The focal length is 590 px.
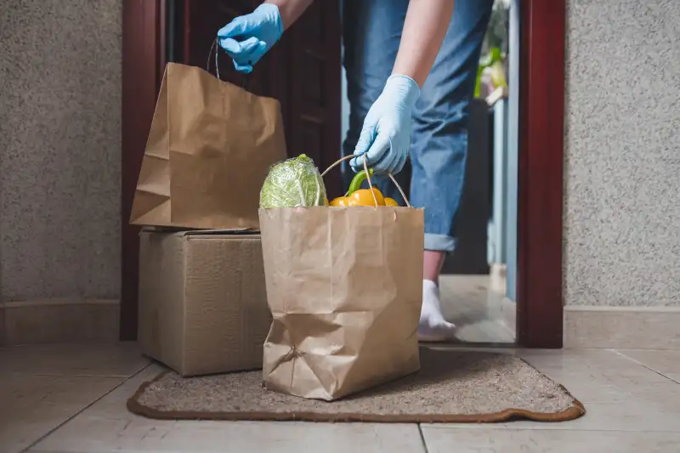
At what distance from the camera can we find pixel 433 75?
1837mm

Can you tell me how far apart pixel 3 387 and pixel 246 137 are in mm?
679

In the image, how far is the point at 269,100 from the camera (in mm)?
1359

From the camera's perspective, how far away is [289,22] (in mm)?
1676

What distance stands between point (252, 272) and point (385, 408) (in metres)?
0.40

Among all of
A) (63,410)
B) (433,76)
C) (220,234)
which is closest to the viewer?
(63,410)

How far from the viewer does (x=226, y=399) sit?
1.00 meters

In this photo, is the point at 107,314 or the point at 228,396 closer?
the point at 228,396

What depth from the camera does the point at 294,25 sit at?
1.95 m

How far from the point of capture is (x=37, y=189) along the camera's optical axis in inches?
58.6

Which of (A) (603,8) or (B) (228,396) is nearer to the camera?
(B) (228,396)

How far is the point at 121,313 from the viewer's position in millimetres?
1521

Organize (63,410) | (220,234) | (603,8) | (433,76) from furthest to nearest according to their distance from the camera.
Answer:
(433,76) > (603,8) > (220,234) > (63,410)

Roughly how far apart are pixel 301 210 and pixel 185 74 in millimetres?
460

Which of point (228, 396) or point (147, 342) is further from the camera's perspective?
point (147, 342)

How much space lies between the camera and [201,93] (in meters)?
1.22

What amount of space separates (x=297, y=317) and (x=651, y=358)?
0.93m

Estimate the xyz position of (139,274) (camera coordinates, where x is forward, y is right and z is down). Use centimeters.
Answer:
(135, -46, 11)

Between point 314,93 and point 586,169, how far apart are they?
3.30 ft

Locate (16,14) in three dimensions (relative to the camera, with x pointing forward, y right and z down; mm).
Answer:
(1475, -815, -535)

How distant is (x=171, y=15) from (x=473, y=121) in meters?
2.15

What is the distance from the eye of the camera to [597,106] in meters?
1.51

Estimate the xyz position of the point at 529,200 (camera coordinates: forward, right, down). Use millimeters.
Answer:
(1512, 491, -68)
